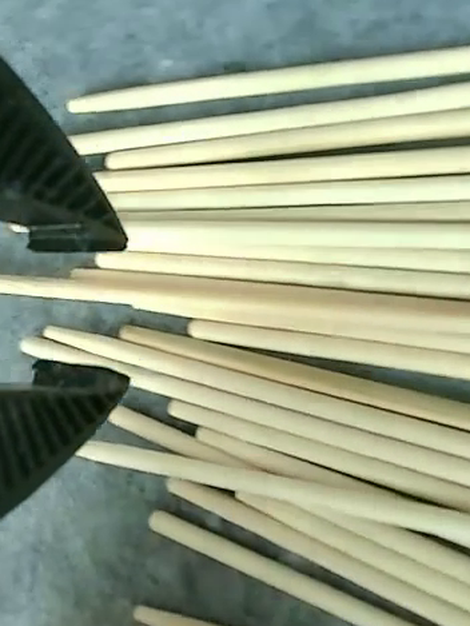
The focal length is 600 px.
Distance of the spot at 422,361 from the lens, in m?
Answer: 0.137m
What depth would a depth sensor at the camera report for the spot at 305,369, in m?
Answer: 0.149m
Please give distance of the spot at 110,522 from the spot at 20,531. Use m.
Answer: 0.032m
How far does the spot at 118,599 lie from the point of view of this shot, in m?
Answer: 0.173m
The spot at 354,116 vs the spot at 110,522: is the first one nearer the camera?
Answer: Yes
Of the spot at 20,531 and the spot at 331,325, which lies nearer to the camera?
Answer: The spot at 331,325
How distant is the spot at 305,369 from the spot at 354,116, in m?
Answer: 0.062m
